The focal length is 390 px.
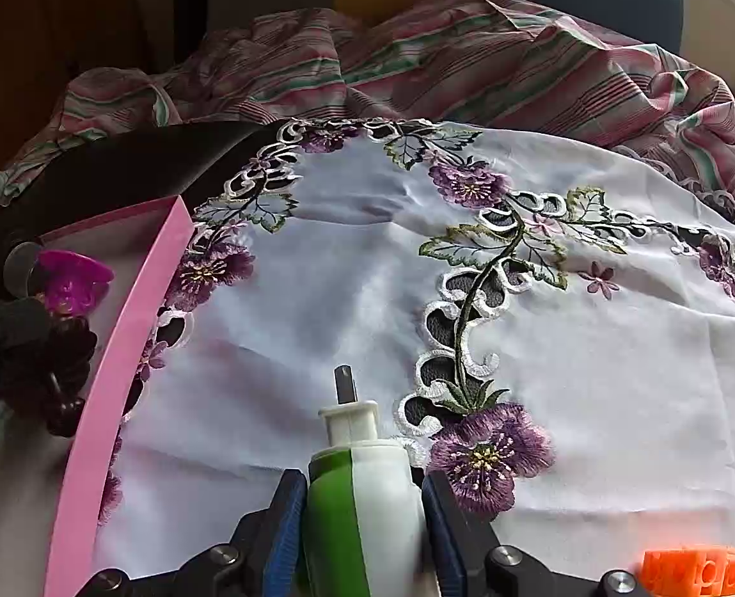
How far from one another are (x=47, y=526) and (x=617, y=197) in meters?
0.45

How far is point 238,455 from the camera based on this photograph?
0.15 m

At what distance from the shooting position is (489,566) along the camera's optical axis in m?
0.07

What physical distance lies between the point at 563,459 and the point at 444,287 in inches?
4.33

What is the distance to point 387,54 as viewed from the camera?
52.9cm

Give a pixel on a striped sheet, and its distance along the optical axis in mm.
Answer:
(501,63), 441 mm

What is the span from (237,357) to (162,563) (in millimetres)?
104

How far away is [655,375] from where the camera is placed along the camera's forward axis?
173mm

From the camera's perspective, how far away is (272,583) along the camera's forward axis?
63 mm

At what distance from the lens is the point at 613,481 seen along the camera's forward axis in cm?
13.7

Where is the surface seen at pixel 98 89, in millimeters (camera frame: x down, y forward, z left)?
(-443, 557, 509)

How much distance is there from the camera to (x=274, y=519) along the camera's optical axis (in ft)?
0.27

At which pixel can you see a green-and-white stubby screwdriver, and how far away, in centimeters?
(373, 536), 8.7 centimeters

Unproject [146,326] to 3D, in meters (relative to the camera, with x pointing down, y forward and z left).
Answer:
(0.010, 0.188, 0.119)

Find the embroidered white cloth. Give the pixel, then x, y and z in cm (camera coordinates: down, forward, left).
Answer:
[597, 376], at (3.5, 17.5, -11.9)

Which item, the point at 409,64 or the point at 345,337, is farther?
the point at 409,64

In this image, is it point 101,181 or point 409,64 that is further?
point 409,64

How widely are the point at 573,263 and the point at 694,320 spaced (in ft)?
0.32

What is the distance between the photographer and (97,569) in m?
0.11

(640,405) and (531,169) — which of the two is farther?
(531,169)

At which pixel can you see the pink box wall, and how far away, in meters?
[117, 389], 0.155 meters

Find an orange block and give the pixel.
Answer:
(696, 573)
